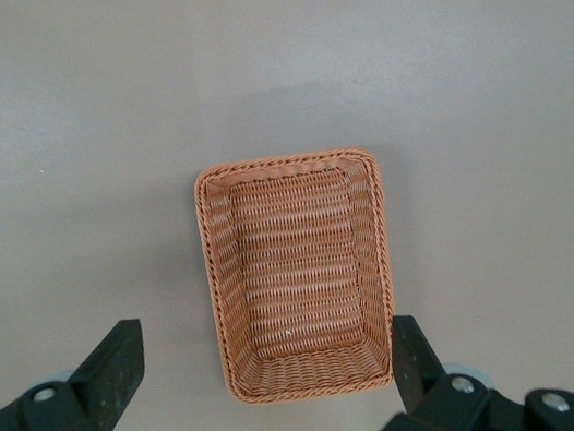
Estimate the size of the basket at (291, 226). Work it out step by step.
Actual size ≈ 32.2 cm
Edges: (284, 157), (314, 396)
Apparent size = √((314 - 284)² + (396 - 157)²) = 241 px
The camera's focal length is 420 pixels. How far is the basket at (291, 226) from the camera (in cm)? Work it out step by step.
Depth = focal length × actual size / apparent size = 420 × 32.2 / 241 = 56.1 cm
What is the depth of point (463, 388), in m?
0.102
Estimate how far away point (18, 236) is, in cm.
61.8
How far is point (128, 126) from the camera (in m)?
0.599
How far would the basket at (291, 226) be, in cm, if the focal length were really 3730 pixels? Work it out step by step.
Depth = focal length × actual size / apparent size = 3730 × 32.2 / 241 = 498.4 cm
